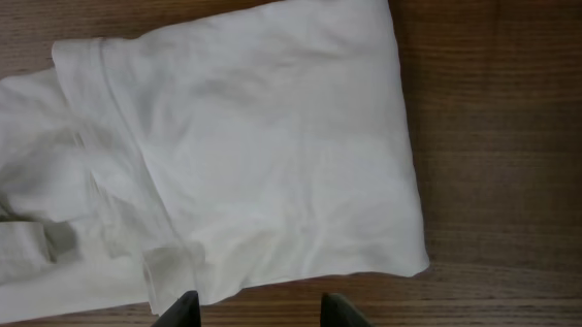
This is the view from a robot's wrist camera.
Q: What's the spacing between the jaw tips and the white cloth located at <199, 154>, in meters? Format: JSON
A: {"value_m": 0.130}
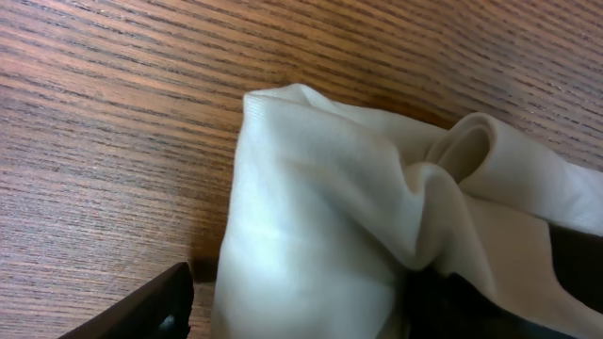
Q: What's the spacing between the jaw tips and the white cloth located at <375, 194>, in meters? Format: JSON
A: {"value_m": 0.039}
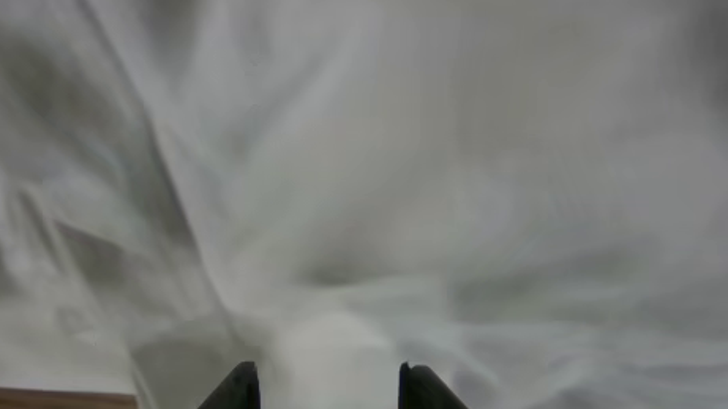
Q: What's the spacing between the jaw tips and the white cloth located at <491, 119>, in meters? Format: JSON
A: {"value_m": 0.061}
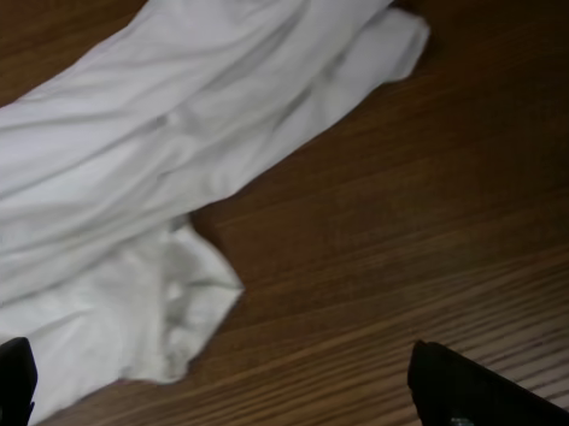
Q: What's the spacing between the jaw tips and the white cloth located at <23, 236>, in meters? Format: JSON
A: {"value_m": 0.224}
